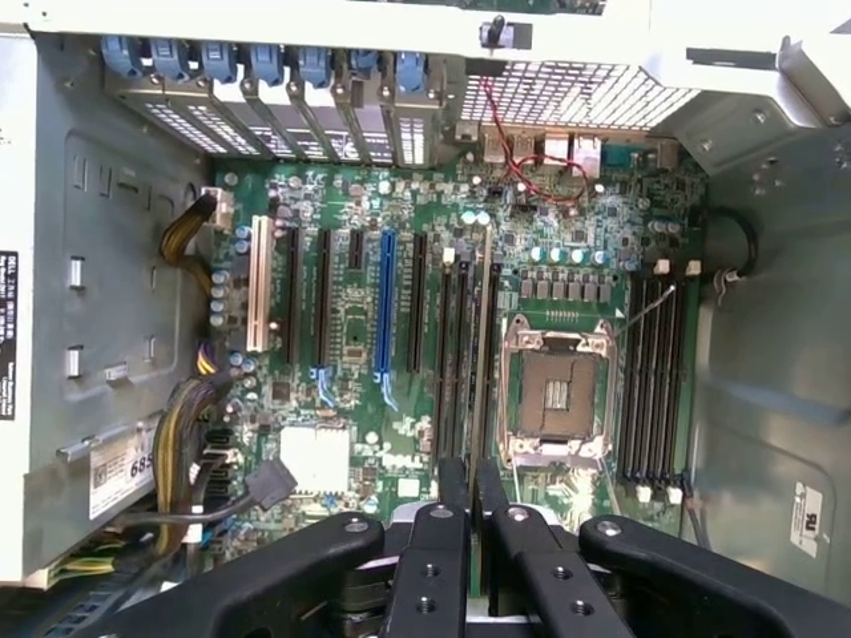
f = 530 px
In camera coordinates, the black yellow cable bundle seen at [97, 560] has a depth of 28 centimeters.
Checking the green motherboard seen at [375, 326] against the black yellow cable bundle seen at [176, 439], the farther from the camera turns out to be the green motherboard.
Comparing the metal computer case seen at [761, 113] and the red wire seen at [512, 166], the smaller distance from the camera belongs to the metal computer case.
